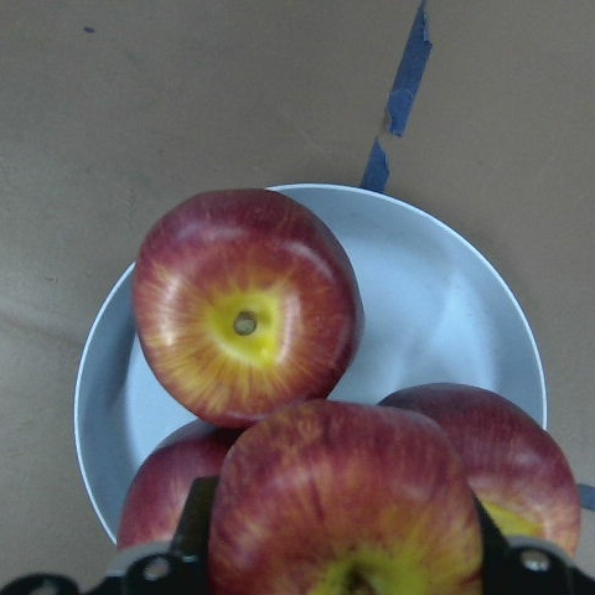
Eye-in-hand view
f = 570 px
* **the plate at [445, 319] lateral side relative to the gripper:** Right.
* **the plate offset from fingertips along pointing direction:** 78 mm.
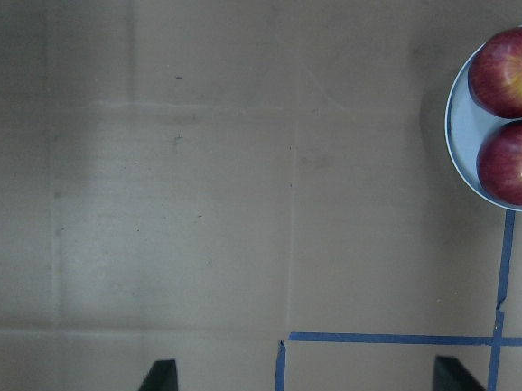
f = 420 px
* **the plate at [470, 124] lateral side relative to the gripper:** Right.
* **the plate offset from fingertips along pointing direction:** 276 mm.
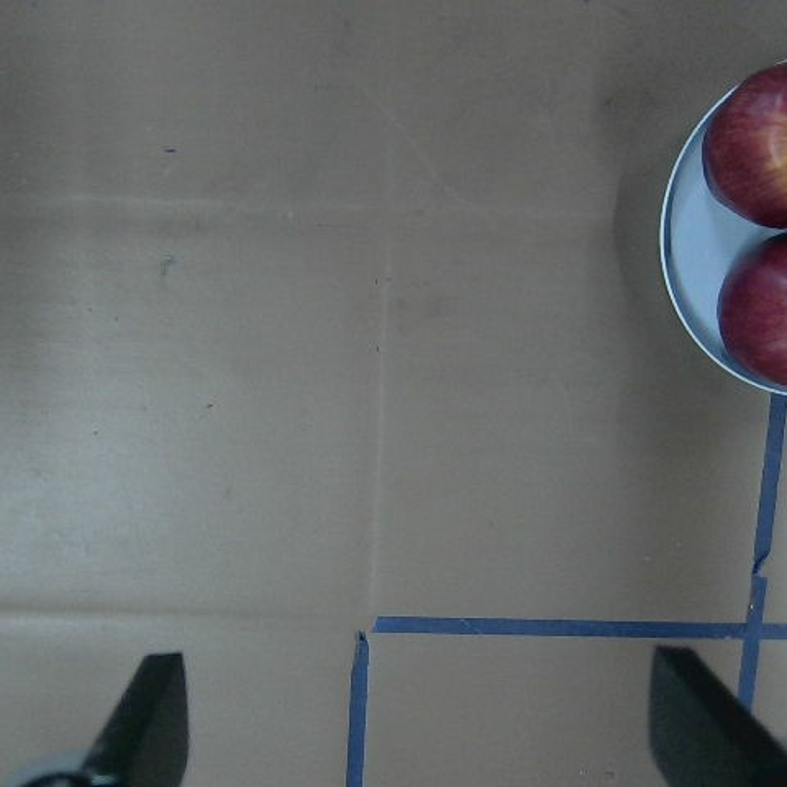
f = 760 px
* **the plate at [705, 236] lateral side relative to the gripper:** Right.
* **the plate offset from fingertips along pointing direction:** 270 mm.
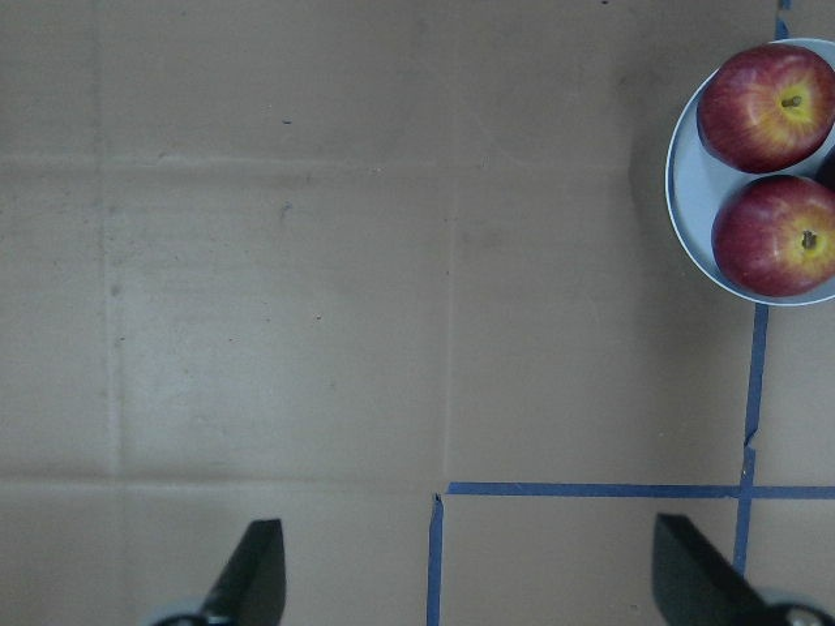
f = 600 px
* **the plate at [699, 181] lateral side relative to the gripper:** Right.
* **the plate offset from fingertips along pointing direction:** 282 mm.
